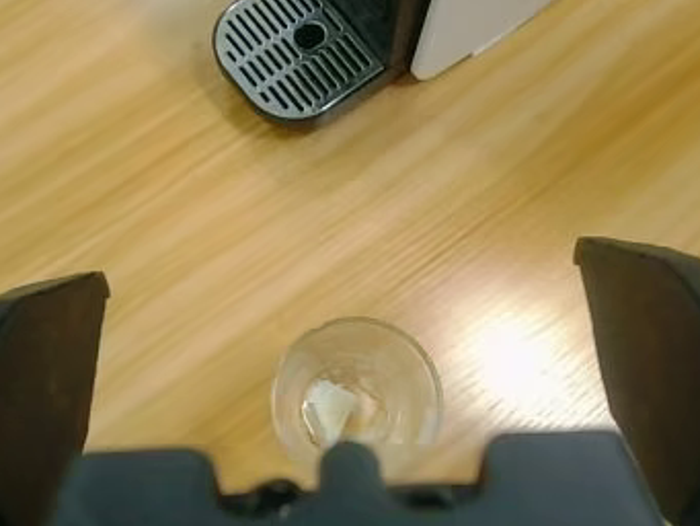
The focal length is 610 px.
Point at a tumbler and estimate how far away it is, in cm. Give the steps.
Pixel: (358, 387)
Endpoints: (271, 393), (442, 398)
Span in the image = sqrt((442 - 271)^2 + (398 - 393)^2) = 171 px
Real span: about 9.4 cm
Depth = focal length * real span / span in the image = 610 * 9.4 / 171 = 33.5 cm
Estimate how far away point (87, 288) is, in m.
0.12
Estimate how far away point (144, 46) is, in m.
0.37
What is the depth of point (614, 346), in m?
0.10
